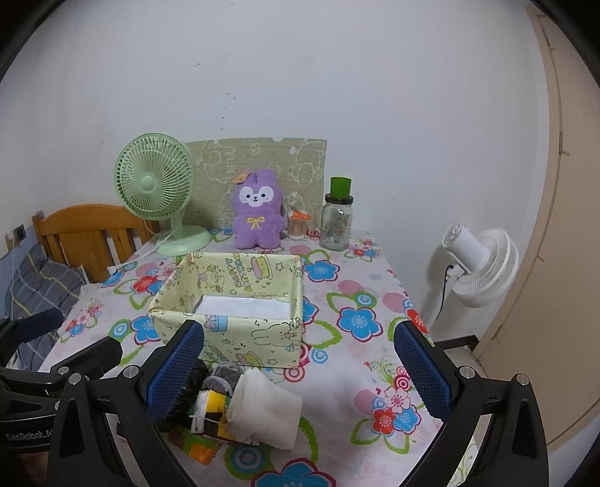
Input: To reach the purple plush located at (257, 212), does the white floor fan located at (480, 262) need to go left or right, judging by the image?
Output: left
Input: I'm trying to figure out the layout here. Is the yellow cartoon-print box located at (240, 337) on the left or the right of the white floor fan located at (480, 262) in the photo?
Output: left
Input: Measured from the yellow cartoon-print box located at (240, 337), is the white floor fan located at (480, 262) up or down in the camera frame?
Output: up
Input: Is the purple plush located at (257, 212) less than 20 cm wide from edge to edge?
Output: yes
Input: Measured from the camera, is the yellow cartoon-print box located at (240, 337) farther or closer than the purple plush located at (257, 212)?
Output: closer
